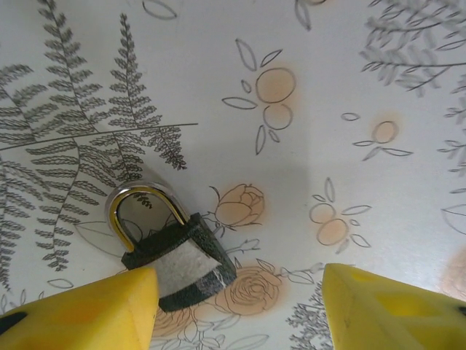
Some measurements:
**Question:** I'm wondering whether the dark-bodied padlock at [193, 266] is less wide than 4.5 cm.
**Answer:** yes

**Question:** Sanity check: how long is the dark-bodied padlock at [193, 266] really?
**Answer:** Roughly 5.1 cm.

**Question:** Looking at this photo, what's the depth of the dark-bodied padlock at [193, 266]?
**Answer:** The depth is 9.9 cm.

